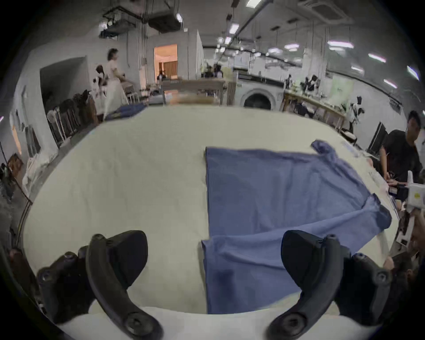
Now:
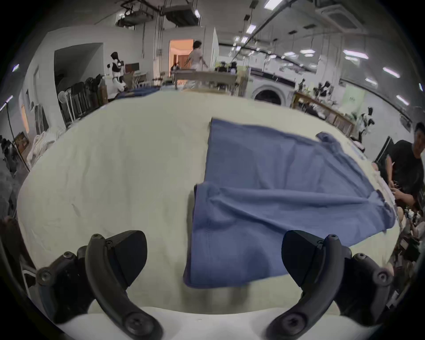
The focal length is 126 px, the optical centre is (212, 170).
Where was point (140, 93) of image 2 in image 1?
[128, 114]
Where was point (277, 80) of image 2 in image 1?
[265, 82]
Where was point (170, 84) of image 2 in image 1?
[157, 94]
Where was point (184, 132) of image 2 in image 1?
[179, 168]
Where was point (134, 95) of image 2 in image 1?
[122, 115]
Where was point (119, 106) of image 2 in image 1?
[108, 131]
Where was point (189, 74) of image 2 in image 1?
[176, 84]
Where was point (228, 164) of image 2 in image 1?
[229, 206]
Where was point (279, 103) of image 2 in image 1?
[269, 107]
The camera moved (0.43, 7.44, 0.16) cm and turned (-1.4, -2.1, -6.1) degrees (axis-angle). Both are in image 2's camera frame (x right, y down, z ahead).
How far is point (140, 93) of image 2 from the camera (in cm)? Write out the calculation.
In image 1: (128, 114)
Lens distortion: too large to triangulate
Estimated depth ≈ 61.1 cm
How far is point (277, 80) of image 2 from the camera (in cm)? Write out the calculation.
In image 1: (265, 82)
Lens distortion: too large to triangulate
Estimated depth ≈ 104.1 cm
